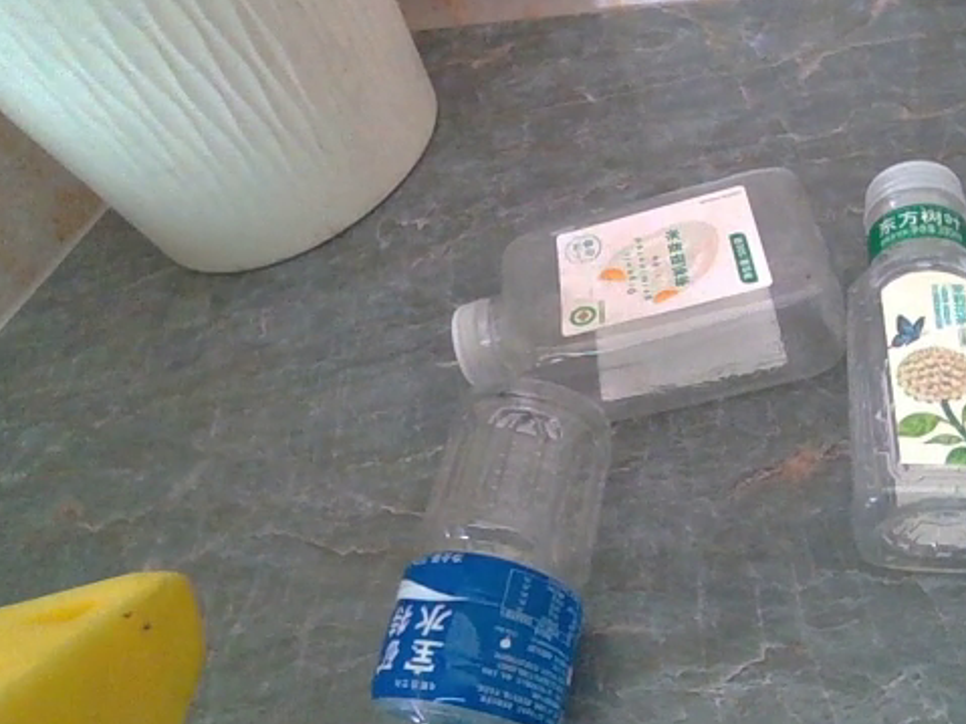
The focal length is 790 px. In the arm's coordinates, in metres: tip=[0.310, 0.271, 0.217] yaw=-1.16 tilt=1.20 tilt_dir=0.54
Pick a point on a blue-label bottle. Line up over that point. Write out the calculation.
Blue-label bottle: pixel (491, 612)
Where the gripper would land: below the image
Gap right in the image ≈ -0.076 m
Gap up in the image ≈ 0.057 m
Image right, in the arm's axes = (cos(yaw), sin(yaw)) = (cos(-1.16), sin(-1.16)) = (0.399, -0.917)
Image up, in the arm's axes = (-sin(yaw), cos(yaw)) = (0.917, 0.399)
Move = gap right * image right + gap up * image up = -0.076 * (0.399, -0.917) + 0.057 * (0.917, 0.399) = (0.022, 0.092) m
New position = tip + move = (0.310, 0.271) + (0.022, 0.092) = (0.332, 0.363) m
Length of the move = sqrt(0.022^2 + 0.092^2) = 0.095 m
Lined up already (within 0.02 m)? 0.095 >= 0.02, so no
